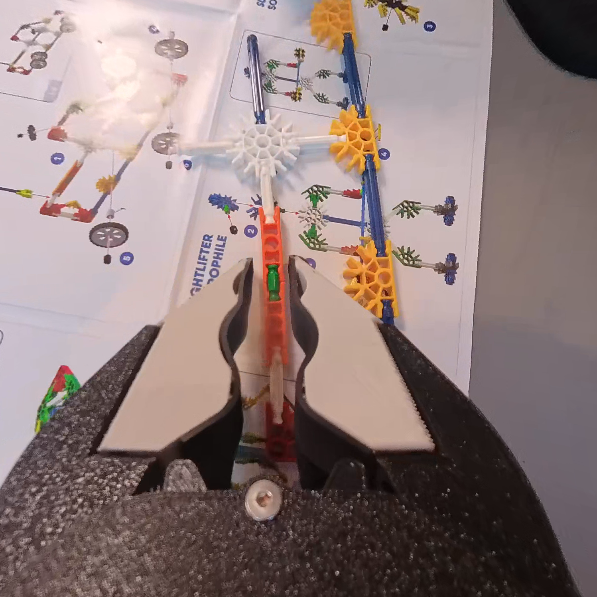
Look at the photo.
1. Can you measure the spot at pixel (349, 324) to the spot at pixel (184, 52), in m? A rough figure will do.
0.18 metres
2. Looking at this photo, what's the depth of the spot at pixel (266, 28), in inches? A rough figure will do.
7 inches
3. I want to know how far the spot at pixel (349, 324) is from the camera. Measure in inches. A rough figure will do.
4 inches
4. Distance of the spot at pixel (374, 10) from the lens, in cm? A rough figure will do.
19 centimetres
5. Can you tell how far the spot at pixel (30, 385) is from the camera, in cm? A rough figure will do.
13 centimetres
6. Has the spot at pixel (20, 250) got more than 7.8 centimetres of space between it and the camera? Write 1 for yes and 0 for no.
1
